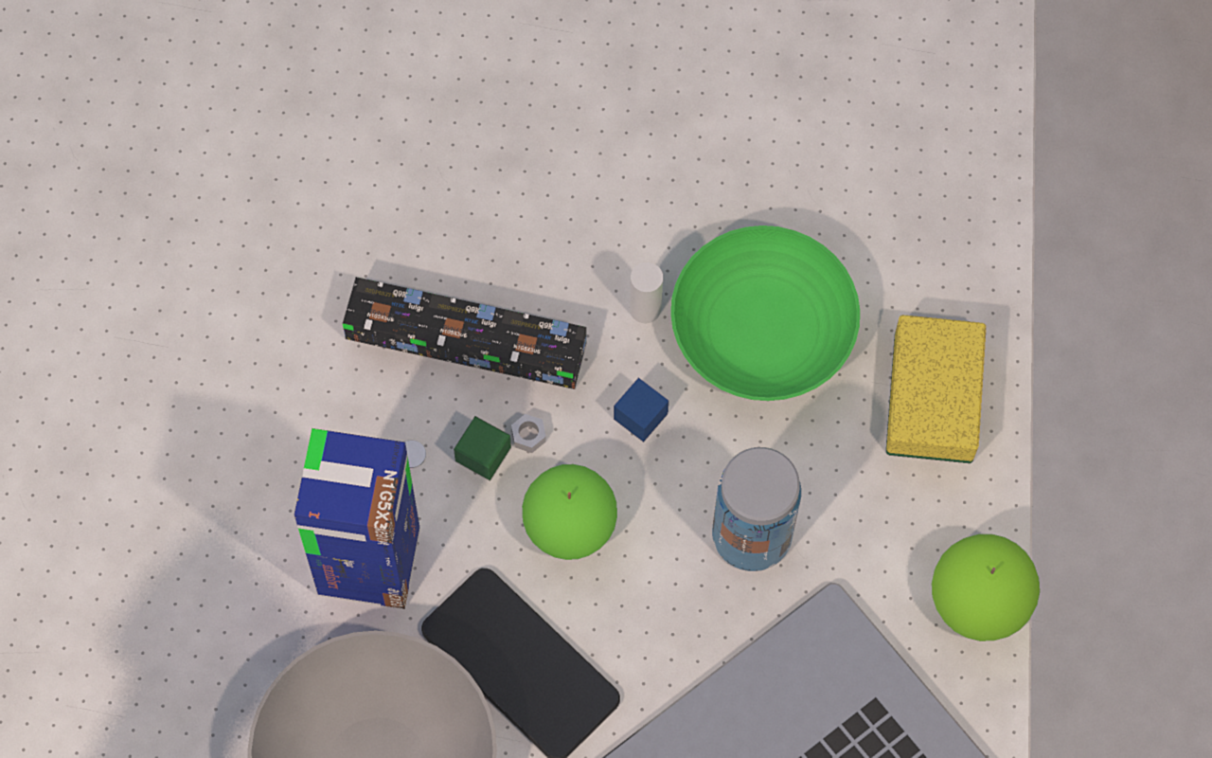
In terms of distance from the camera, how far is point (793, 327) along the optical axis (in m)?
2.359

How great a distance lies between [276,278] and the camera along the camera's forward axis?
237.7 cm

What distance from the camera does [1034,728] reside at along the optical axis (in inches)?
114.66

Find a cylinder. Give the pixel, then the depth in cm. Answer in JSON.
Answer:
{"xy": [646, 292], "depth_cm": 230.3}

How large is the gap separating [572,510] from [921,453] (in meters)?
0.294

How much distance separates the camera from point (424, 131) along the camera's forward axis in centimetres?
242.6

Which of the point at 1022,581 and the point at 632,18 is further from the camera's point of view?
the point at 632,18

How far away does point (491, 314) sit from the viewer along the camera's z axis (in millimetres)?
2327

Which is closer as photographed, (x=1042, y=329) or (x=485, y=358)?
(x=485, y=358)

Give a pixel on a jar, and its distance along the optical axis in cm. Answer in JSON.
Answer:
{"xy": [756, 509], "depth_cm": 217.1}

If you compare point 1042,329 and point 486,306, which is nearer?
point 486,306

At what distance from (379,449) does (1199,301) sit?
1.275 metres

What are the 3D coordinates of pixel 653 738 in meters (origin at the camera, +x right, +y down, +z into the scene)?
(0.037, 0.279, 2.225)

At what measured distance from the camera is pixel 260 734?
218.8 centimetres

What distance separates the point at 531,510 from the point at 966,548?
340 millimetres

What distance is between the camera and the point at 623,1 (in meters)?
2.473

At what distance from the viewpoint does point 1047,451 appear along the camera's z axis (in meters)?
3.021

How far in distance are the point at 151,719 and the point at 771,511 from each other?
51.4 centimetres

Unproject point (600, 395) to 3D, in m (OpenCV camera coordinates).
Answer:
(-0.004, 0.014, 2.341)
